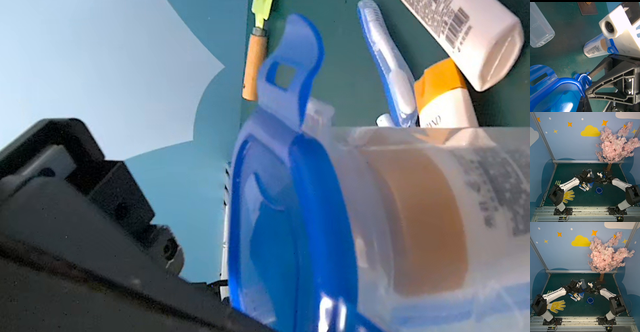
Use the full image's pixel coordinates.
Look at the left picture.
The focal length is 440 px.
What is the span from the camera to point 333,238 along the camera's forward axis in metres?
0.092

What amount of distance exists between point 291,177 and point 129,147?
686 millimetres

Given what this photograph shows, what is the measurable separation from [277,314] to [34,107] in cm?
67.0

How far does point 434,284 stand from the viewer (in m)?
0.106

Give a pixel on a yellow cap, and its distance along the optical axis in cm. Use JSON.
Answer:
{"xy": [428, 221], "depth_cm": 10.7}

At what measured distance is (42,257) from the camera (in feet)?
0.369

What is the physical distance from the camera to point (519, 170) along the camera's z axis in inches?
4.93

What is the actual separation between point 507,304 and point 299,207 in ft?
0.233

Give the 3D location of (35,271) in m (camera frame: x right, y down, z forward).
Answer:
(-0.048, 0.021, 0.111)

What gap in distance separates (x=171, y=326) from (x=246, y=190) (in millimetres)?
43

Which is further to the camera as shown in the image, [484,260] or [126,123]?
[126,123]

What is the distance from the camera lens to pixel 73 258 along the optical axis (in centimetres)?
11.2

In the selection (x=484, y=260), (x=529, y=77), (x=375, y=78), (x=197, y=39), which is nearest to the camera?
(x=484, y=260)

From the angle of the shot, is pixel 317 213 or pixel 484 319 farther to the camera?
pixel 484 319

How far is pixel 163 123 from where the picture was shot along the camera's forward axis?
0.753 m

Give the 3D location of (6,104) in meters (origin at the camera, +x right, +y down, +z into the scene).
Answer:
(-0.340, -0.082, 0.688)

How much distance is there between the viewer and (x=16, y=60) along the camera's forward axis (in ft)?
2.185

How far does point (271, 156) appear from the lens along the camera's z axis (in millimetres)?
116
